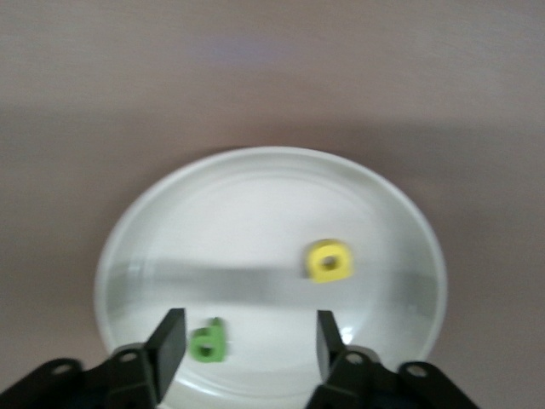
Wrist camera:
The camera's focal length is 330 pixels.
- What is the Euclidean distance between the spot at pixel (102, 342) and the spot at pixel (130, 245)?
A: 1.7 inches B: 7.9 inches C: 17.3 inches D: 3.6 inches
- D: 3.6 inches
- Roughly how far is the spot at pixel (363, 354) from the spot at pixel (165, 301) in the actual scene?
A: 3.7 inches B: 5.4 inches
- B: 5.4 inches
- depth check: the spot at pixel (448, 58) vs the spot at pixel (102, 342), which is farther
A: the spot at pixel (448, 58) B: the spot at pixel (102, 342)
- B: the spot at pixel (102, 342)
